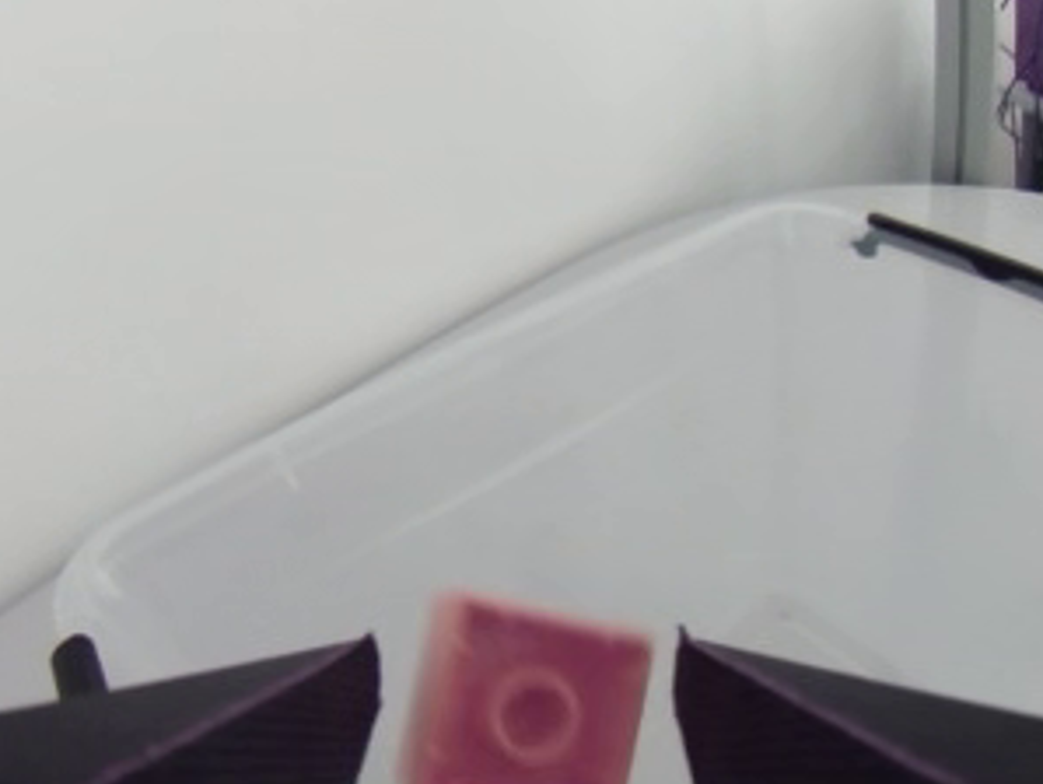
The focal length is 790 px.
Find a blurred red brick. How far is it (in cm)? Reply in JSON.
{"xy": [540, 712], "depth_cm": 9.4}
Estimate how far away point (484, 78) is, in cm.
56.2
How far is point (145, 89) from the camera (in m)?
0.393
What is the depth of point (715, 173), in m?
0.809
